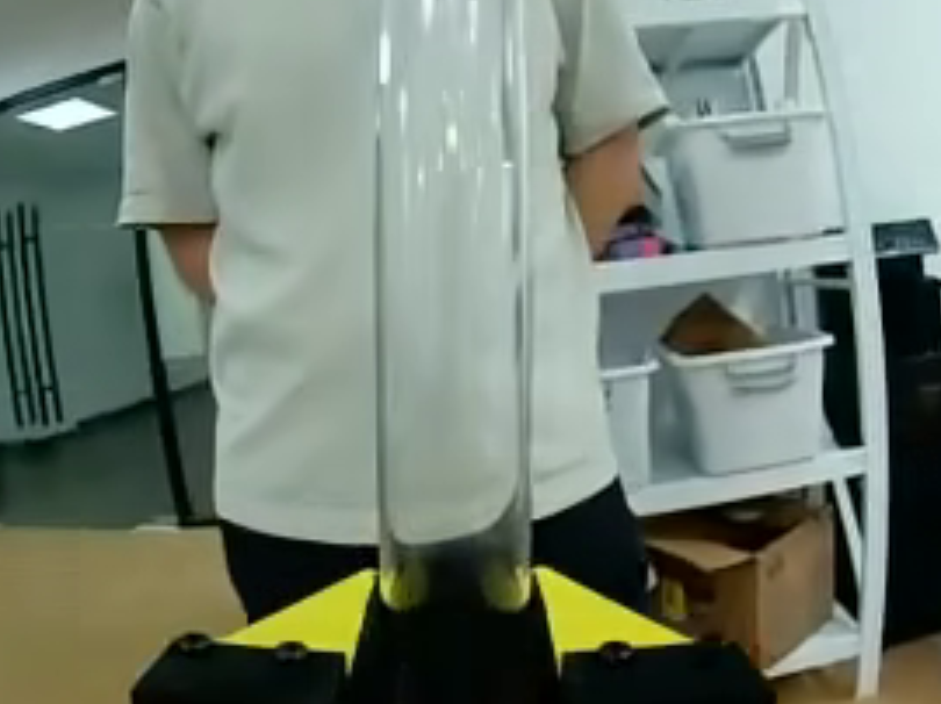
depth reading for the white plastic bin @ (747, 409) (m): 1.257
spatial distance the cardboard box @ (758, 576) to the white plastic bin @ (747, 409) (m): 0.321
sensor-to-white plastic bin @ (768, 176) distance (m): 1.225
